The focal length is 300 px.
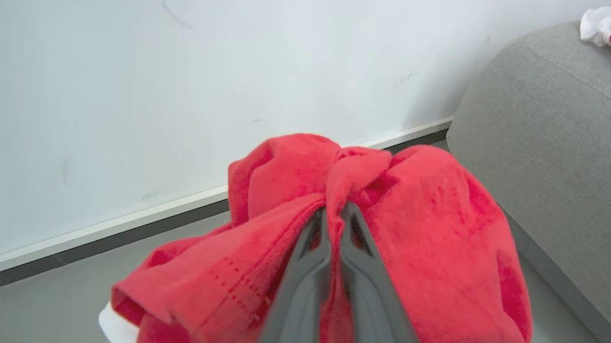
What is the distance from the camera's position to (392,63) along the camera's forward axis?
0.53m

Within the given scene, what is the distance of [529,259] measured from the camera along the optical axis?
0.48 meters

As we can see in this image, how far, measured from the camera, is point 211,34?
39.0 centimetres

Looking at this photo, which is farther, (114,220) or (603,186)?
(114,220)

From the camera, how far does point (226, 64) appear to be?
0.42 m

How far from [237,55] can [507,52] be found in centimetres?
40.7

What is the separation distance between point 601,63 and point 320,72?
0.38 meters

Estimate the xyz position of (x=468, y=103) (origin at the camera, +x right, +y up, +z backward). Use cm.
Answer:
(28.7, 12.0, -51.1)

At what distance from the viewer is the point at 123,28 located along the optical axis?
35.0 cm

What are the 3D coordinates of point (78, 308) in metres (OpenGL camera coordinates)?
(-0.373, -0.225, -0.496)

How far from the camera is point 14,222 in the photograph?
45.8cm

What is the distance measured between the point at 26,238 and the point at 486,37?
885 mm

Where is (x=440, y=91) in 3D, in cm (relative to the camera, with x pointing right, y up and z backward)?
(29.4, 17.4, -63.5)

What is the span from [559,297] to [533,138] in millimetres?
303

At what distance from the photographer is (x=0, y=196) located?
424mm

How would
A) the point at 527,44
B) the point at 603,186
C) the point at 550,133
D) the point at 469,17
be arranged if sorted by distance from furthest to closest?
the point at 469,17 → the point at 527,44 → the point at 550,133 → the point at 603,186

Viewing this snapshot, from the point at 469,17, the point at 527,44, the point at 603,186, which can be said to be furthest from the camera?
the point at 469,17

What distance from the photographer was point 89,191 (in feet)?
1.56

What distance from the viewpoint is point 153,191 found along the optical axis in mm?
523

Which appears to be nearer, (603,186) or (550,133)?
(603,186)

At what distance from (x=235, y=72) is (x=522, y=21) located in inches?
22.98

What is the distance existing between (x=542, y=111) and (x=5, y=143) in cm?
69.6

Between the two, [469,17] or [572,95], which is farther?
[469,17]
